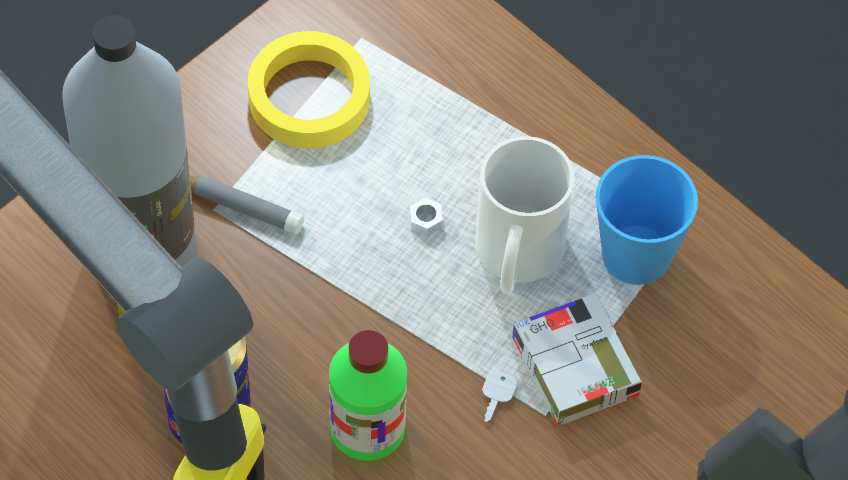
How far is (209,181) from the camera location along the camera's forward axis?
7.274 feet

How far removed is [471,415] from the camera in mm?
2134

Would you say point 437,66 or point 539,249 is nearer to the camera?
point 539,249

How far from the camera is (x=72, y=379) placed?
7.029 ft

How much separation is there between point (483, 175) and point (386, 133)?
167 millimetres

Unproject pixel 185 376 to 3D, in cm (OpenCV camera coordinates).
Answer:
(-14.8, 8.5, 167.3)

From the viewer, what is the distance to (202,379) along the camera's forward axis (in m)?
1.701

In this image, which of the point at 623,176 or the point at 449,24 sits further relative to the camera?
the point at 449,24

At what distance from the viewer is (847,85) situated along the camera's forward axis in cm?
319.2

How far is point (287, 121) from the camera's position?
7.348ft

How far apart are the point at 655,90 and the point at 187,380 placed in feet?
5.182

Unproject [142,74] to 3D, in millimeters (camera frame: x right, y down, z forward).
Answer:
(-205, -121, 1962)

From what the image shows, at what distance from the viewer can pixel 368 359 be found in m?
2.008

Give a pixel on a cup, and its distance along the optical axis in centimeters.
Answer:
[643,216], 220.9 centimeters

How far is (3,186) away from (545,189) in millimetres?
1072

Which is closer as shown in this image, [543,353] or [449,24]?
[543,353]

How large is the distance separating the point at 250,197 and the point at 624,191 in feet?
1.004

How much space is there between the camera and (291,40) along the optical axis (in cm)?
228.1
